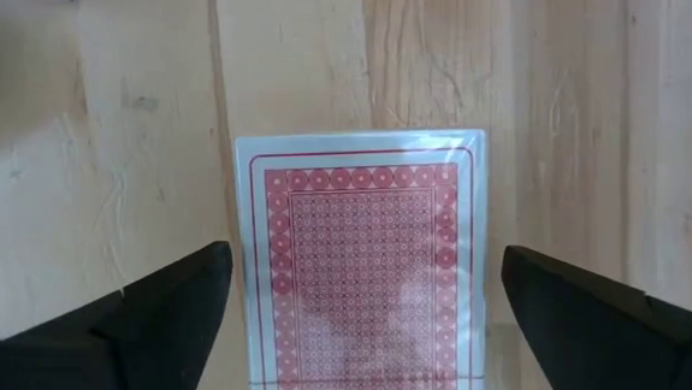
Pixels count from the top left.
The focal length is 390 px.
What distance is the spot at pixel column 552, row 28 from the camera at (meters)?
Answer:
Around 0.118 m
What distance is the red-backed card pack at column 364, row 264 from the camera at (meters)?
Answer:
Around 0.121 m
What distance is the spot at pixel column 267, row 29 from the camera at (meters)?
Answer:
Around 0.116 m
What distance is the spot at pixel column 573, row 206 from the camera at (meters)?
Answer:
Around 0.125 m
What distance is the spot at pixel column 362, row 24 from the camera at (meters)?
Answer:
Around 0.117 m
What distance is the spot at pixel column 199, row 40 from the camera at (meters)?
Answer:
Around 0.116 m
Estimate the distance from the camera to the spot at pixel column 40, row 33. Report lengths in meters.
Answer:
Around 0.115 m
How much distance separates the camera from the spot at pixel column 152, row 10 (meters)?
Answer:
Around 0.115 m
